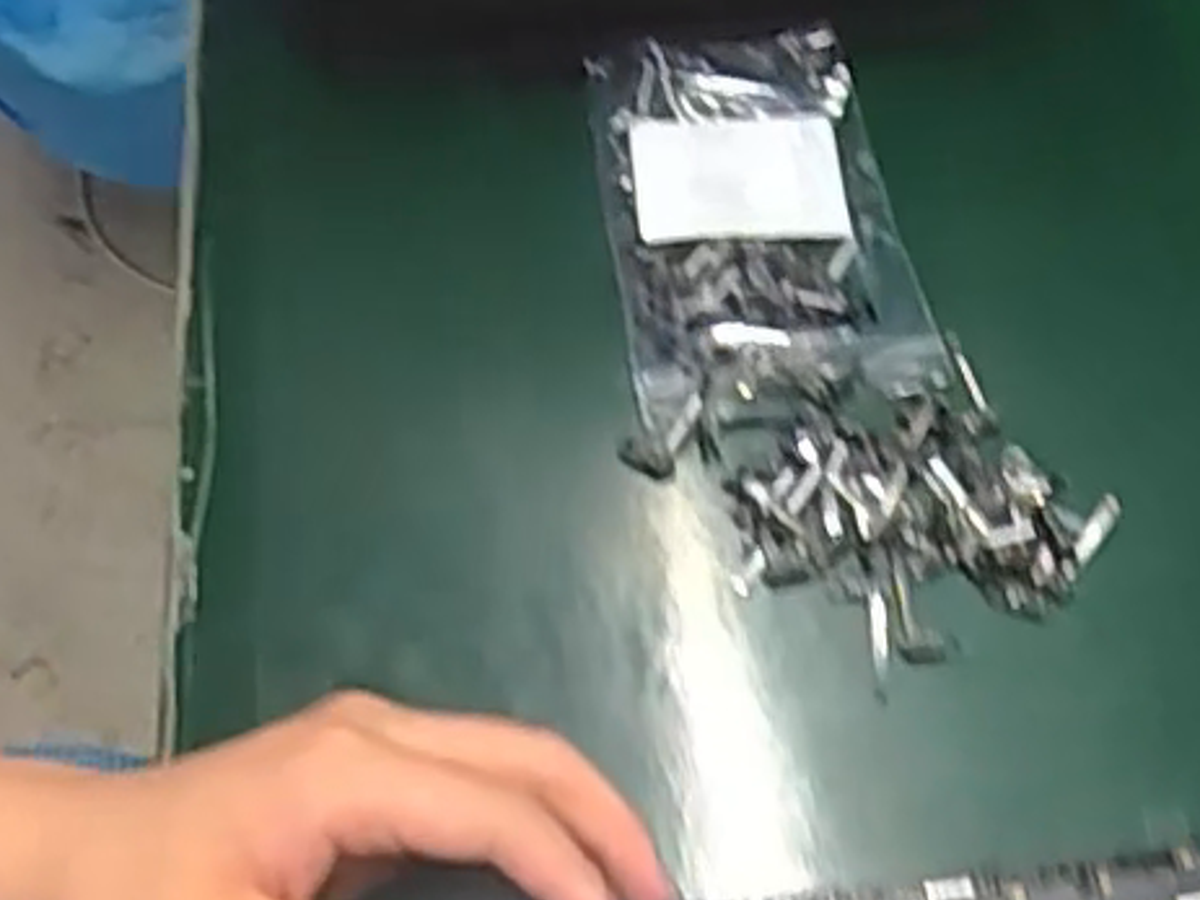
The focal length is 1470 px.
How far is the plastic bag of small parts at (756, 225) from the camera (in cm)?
49.6
